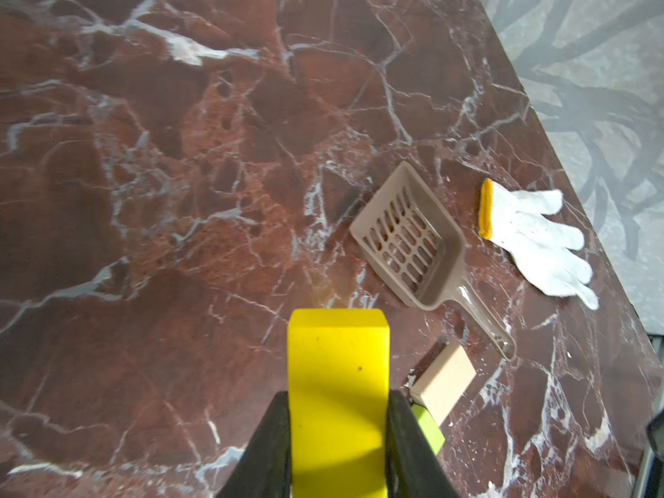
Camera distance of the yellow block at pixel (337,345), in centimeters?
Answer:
Somewhere near 8.0 centimeters.
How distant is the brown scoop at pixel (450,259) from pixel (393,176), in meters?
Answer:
Estimated: 0.092 meters.
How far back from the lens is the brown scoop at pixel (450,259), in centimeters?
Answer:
Maybe 25.9 centimeters.
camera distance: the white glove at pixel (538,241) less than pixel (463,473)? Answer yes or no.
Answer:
no
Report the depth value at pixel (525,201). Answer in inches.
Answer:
Estimated at 13.2 inches.
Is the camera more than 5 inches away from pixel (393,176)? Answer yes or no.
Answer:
yes
